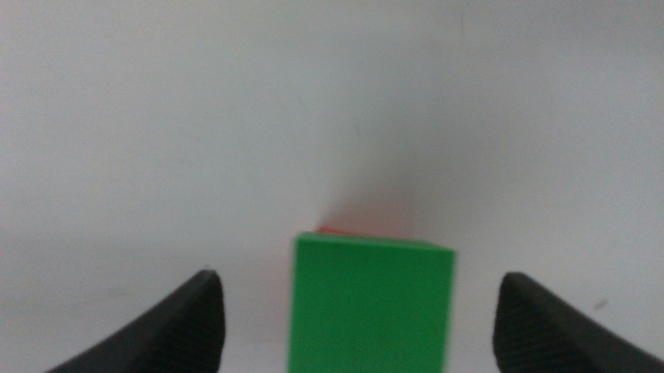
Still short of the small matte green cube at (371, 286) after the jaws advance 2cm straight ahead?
Yes

